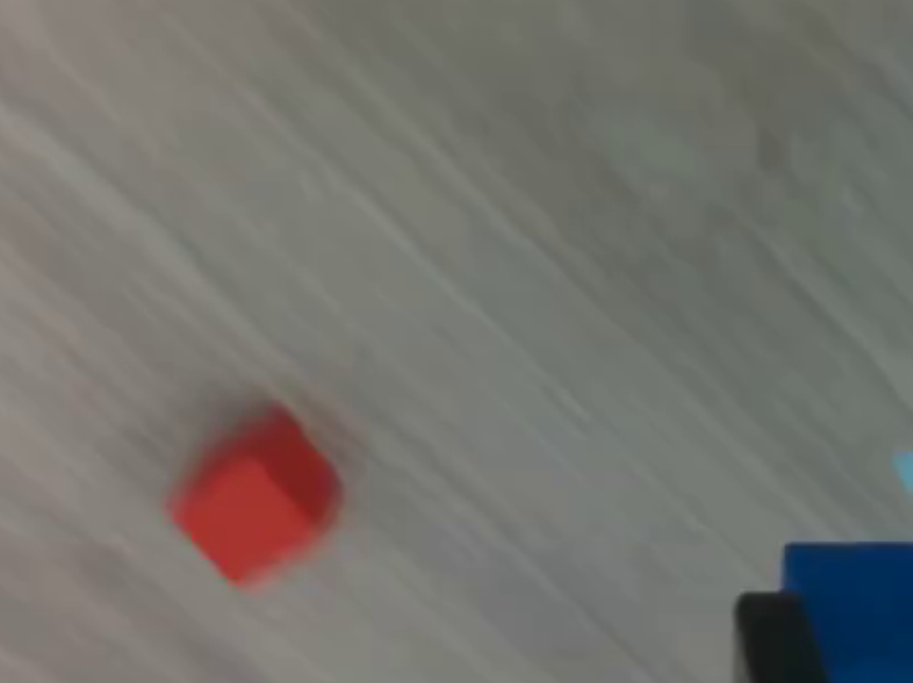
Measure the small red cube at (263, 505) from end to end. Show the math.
Physical size ≈ 3.2 cm
Endpoints: (217, 448), (300, 551)
Size in pixels = √((300 − 217)² + (551 − 448)²) = 132 px
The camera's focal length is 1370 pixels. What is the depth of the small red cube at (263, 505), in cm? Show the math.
Distance = focal length × physical size / size in pixels = 1370 × 3.2 / 132 = 33.2 cm
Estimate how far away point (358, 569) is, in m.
0.344
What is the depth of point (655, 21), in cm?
29.6
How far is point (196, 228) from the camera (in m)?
0.315
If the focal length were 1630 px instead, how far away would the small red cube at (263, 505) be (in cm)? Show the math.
Distance = focal length × physical size / size in pixels = 1630 × 3.2 / 132 = 39.5 cm
